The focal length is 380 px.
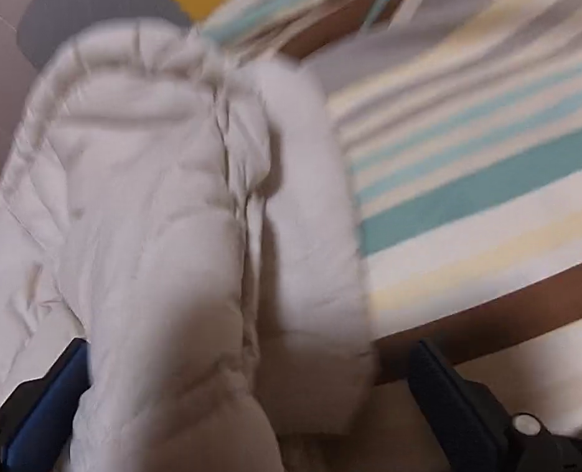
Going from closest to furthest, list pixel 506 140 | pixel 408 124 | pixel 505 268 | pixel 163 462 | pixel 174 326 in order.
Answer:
pixel 163 462, pixel 174 326, pixel 505 268, pixel 506 140, pixel 408 124

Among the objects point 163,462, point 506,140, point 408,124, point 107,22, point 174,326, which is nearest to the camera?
point 163,462

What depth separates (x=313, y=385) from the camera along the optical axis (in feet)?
0.374

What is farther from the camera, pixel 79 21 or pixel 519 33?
pixel 79 21

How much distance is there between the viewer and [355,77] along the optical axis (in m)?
0.210

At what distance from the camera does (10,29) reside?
842 mm

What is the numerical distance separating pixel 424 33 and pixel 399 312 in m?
0.156

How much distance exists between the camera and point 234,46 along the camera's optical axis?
0.619 metres

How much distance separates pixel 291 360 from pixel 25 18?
3.363 feet

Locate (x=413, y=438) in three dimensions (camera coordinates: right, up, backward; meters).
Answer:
(0.040, -0.063, -0.104)

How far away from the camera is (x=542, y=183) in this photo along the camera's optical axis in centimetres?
12.1

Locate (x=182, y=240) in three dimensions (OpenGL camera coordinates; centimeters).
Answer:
(-2.9, -0.1, -9.9)

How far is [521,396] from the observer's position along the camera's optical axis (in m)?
0.092

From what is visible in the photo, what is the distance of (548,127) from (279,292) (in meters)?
0.129

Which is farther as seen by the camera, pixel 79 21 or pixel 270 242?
pixel 79 21

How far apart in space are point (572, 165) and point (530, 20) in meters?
0.087

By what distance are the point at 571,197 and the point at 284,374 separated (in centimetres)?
11.9

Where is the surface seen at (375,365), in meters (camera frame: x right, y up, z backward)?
(0.030, -0.044, -0.123)

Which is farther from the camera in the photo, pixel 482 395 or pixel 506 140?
pixel 506 140

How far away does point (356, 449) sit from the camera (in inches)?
4.40

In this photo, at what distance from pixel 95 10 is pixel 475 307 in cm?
88.0

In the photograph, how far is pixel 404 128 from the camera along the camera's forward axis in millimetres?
174

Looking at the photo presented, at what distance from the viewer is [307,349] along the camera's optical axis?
0.119 metres
